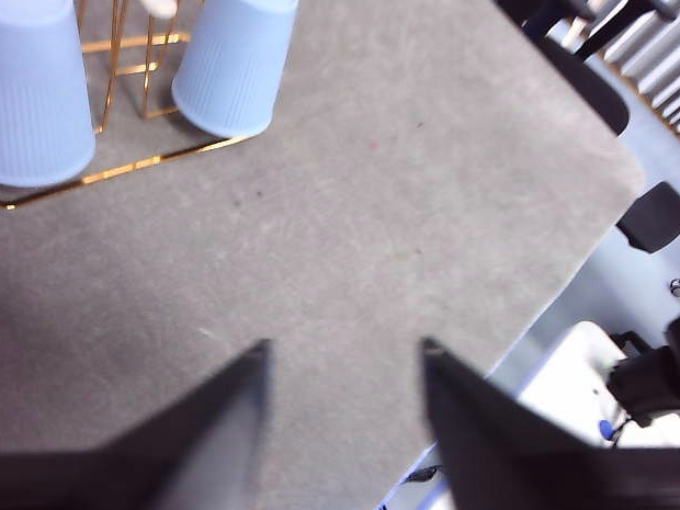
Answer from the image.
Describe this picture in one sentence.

Two light blue cups hang upside down on a gold wire rack on a grey tabletop, with two blurry dark gripper fingers at the bottom and some black and white equipment off to the right.

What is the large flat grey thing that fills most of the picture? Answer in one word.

Table

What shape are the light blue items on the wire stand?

They are round and tapered, like cones with the tips cut off.

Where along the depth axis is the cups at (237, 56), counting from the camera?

371 mm.

